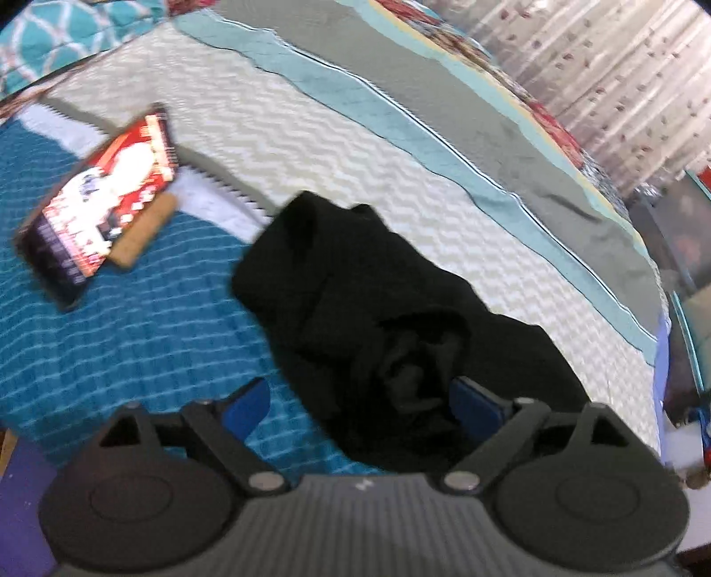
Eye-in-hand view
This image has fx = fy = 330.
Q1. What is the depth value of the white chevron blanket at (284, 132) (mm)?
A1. Looks like 355 millimetres.

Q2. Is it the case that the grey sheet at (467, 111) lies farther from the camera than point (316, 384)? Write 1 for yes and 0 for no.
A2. 1

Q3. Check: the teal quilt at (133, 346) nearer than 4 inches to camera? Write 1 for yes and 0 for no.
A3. 0

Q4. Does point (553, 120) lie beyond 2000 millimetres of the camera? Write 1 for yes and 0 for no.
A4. 0

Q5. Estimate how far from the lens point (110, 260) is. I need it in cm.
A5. Point (110, 260) sits about 19.6 centimetres away.

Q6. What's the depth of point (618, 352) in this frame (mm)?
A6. I'd estimate 568 millimetres.

